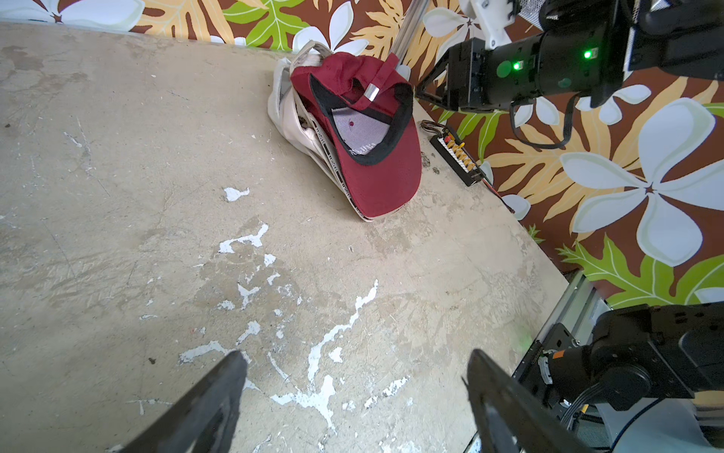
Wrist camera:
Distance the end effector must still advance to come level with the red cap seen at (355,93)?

16.0 inches.

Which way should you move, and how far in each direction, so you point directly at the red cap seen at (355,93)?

0.2 inches to the left, 3.0 inches up.

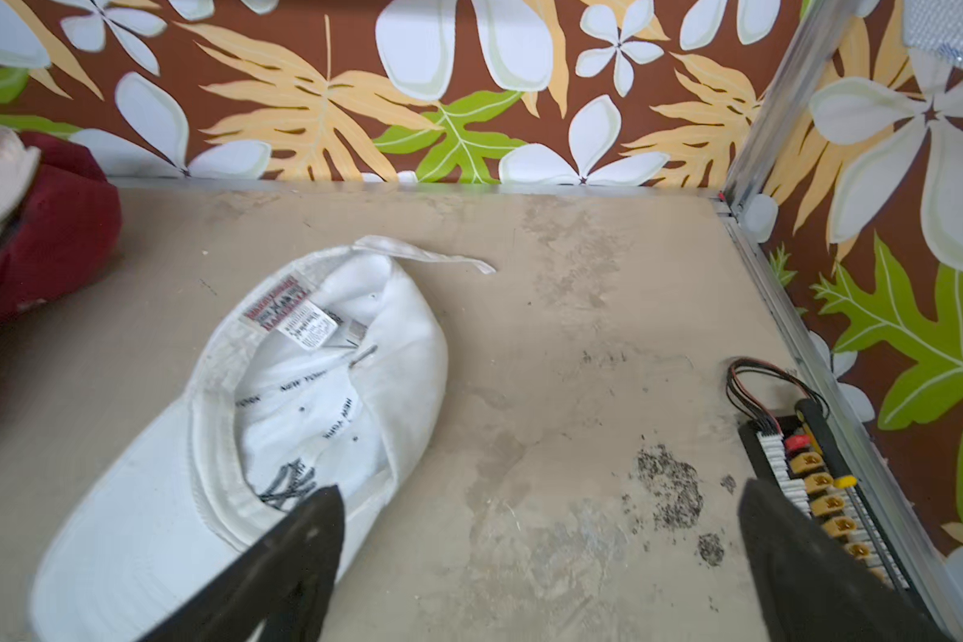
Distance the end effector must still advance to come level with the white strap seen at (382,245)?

10.9 inches.

